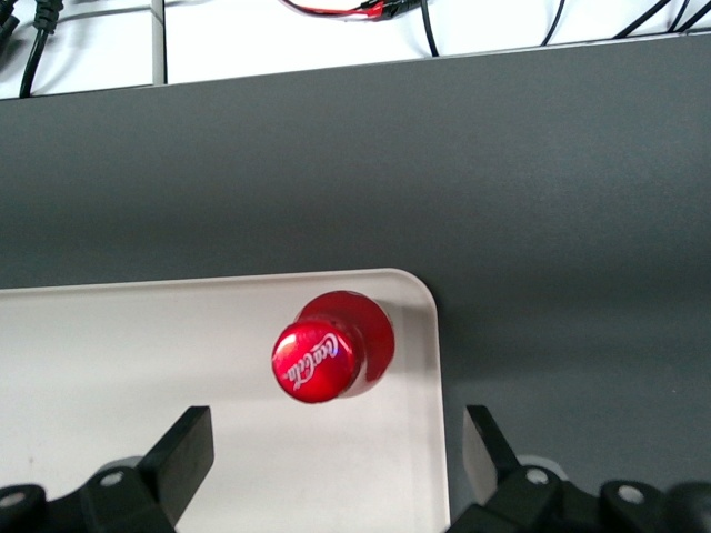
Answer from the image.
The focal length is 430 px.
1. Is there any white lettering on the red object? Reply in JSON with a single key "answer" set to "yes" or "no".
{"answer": "yes"}
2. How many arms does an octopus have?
eight arms
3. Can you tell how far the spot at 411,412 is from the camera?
30.6 cm
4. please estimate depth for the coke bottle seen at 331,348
13.6 cm
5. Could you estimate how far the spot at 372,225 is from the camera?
32.3 cm
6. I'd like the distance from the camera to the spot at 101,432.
31.7 cm
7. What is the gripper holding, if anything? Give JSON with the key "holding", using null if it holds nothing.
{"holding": null}
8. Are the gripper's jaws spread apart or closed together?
spread apart
